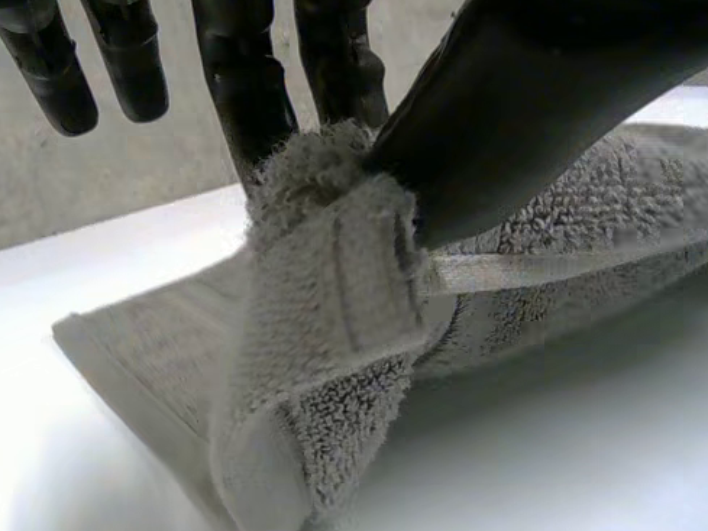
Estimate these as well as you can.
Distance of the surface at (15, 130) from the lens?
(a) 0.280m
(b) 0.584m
b
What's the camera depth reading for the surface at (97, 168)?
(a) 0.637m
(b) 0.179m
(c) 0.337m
a
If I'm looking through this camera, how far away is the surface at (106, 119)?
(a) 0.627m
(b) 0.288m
a
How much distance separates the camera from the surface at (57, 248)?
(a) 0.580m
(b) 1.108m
a
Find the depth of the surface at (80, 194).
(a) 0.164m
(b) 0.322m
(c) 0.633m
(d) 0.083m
c
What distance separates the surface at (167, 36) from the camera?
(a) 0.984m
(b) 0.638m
b
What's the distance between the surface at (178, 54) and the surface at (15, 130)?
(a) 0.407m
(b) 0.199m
b
